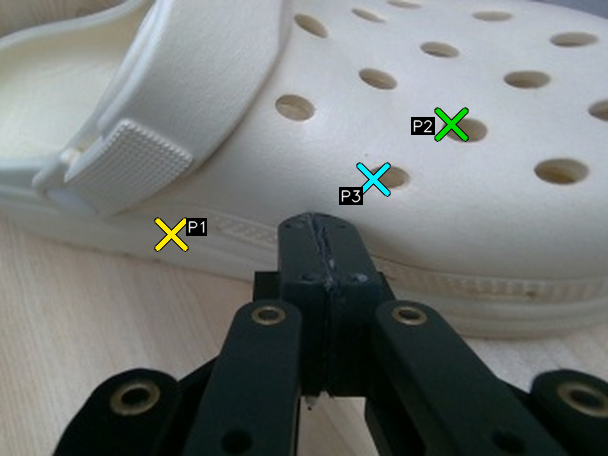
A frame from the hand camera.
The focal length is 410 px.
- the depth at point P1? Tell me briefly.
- It's about 14.4 cm away.
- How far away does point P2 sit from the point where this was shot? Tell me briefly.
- Its depth is about 10.5 cm.
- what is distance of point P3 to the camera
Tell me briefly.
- About 9.8 cm.
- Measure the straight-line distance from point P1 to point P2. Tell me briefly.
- Estimated: 9.7 cm.
